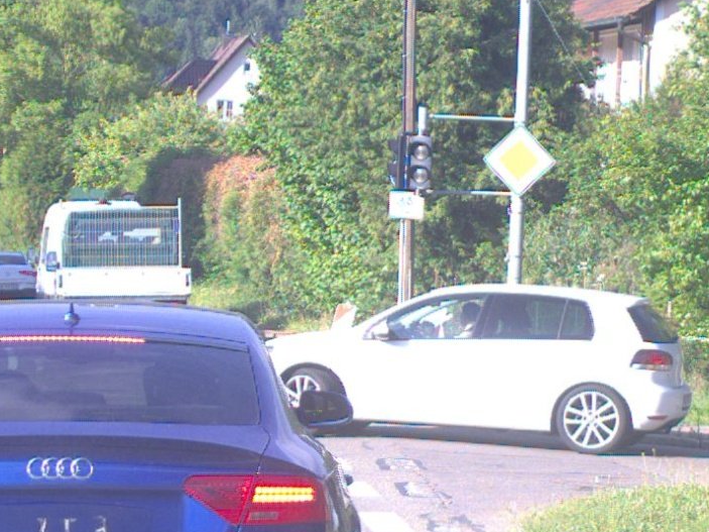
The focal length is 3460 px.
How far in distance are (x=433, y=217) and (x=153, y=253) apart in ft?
18.9

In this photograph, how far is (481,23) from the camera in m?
60.9

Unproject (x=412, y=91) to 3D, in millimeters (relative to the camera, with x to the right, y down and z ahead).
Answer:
(1034, -3045, 60814)

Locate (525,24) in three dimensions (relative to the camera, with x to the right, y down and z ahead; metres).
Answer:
(3.14, -4.39, 63.35)

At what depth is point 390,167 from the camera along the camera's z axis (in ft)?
201

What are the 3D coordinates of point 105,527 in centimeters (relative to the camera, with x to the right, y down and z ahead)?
(-71, 74, 985)

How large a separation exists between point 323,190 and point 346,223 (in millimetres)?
2015

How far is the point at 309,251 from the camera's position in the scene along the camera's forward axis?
7607 centimetres

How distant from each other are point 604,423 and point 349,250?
3654 centimetres

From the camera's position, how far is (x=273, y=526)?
988 centimetres

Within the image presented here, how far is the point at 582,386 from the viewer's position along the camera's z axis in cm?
3069

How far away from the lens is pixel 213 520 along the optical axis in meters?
9.83

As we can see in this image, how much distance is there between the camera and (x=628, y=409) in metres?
30.5

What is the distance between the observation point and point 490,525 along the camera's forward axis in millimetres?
20808

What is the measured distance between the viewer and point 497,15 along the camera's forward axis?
6133 cm
